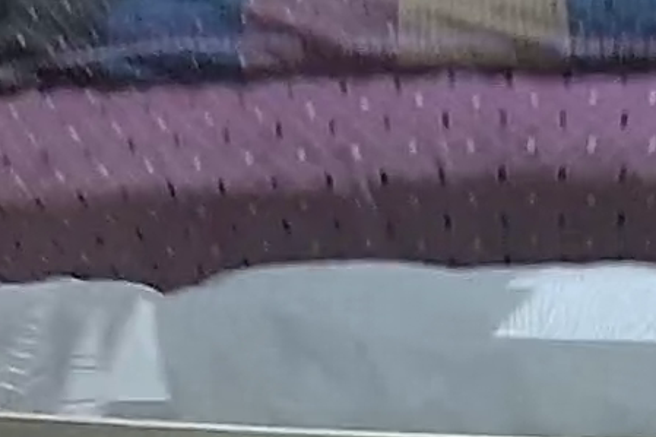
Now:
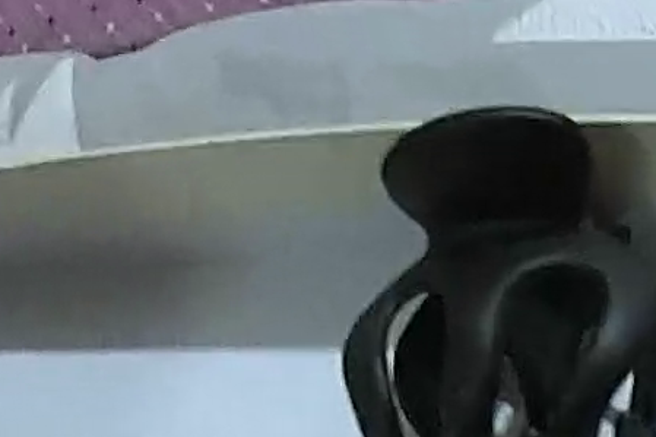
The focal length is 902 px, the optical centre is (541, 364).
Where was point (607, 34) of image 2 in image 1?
[581, 330]
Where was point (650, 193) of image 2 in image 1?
out of view
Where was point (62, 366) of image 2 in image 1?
out of view
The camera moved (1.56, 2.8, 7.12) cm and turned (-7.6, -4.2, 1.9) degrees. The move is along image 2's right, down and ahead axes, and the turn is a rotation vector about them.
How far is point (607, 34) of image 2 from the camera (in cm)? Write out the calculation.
Same point in image 1: (581, 330)
Lens distortion: too large to triangulate
Estimated depth: about 19.3 cm
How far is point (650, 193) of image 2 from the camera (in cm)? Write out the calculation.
Same point in image 1: out of view, so can't triangulate
Estimated depth: about 14.2 cm
